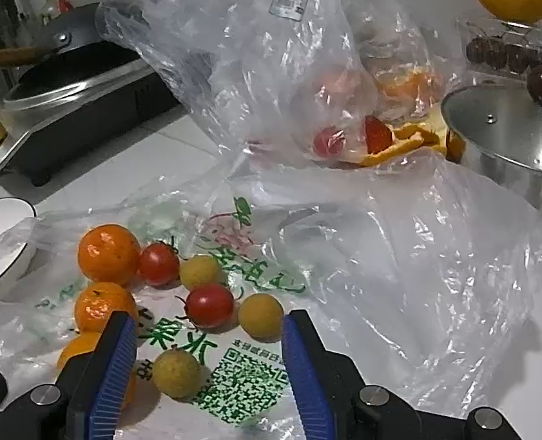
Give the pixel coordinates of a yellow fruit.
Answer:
(177, 372)

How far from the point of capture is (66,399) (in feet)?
0.220

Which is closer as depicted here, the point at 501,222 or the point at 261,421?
the point at 501,222

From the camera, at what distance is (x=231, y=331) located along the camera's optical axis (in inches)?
8.97

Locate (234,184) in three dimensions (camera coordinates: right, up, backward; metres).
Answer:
(-0.025, 0.024, -0.273)

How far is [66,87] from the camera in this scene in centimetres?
41.9

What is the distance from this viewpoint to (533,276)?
120 millimetres

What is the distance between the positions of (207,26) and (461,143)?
24.3 centimetres

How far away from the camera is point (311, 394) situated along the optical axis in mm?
87

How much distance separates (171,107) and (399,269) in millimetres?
470

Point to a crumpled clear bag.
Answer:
(247,39)

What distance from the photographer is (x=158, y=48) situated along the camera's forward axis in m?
0.445

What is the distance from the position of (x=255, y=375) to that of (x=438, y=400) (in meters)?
0.108

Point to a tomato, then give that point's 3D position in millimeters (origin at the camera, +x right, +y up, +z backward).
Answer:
[210, 304], at (-34, -48, -221)

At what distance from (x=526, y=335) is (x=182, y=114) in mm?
483

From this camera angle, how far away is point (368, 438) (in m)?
0.070

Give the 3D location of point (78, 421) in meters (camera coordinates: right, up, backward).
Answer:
(-0.036, -0.040, -0.063)

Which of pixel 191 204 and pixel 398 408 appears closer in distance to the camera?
pixel 398 408

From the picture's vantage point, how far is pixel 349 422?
2.88 inches

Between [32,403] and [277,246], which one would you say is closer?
[32,403]
